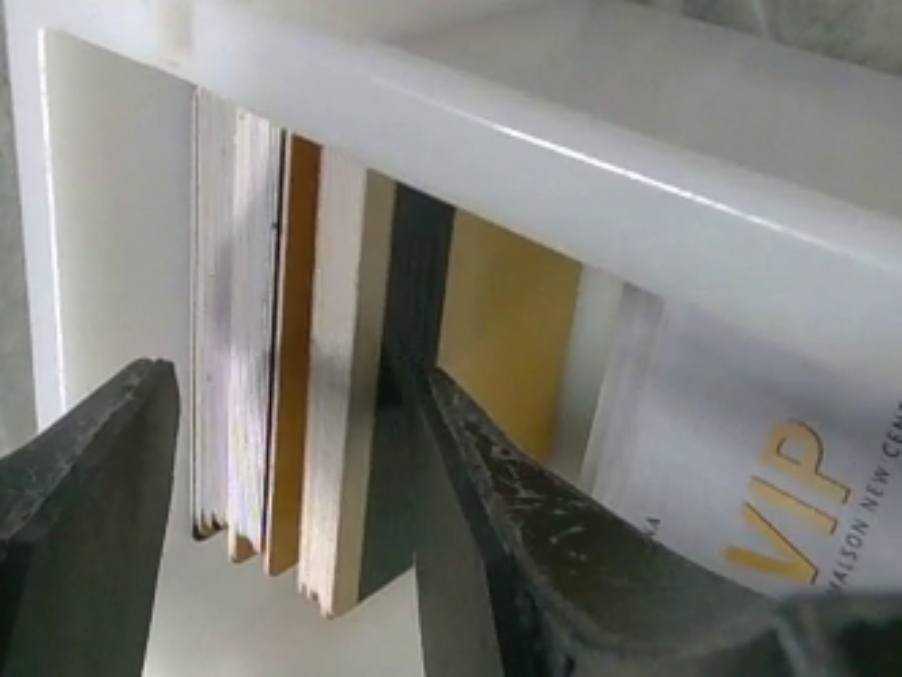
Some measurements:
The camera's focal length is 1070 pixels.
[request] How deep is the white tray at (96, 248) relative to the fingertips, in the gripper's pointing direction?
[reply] 1.3 cm
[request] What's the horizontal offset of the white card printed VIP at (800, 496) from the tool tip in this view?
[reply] 6.0 cm right
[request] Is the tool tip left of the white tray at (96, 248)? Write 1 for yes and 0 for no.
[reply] 0
